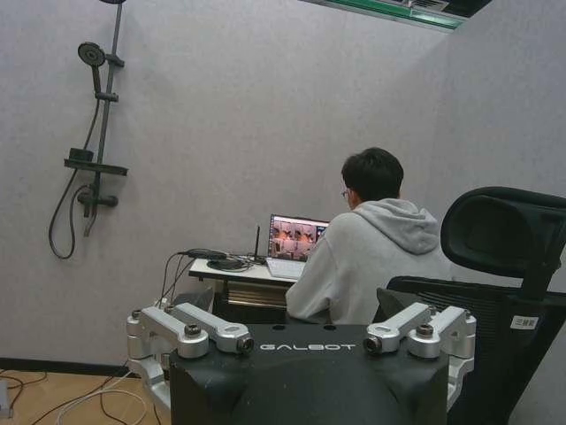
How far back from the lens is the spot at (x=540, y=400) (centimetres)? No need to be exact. About 113 centimetres.
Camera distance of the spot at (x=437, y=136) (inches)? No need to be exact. The spot at (x=437, y=136) sits about 77 inches away.
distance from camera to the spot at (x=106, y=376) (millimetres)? It's 1824 millimetres away.
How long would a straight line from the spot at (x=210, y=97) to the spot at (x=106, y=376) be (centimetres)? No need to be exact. About 158 centimetres.
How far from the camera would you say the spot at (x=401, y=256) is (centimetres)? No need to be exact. Close to 93 centimetres.
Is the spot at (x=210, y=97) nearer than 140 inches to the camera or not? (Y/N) Y.
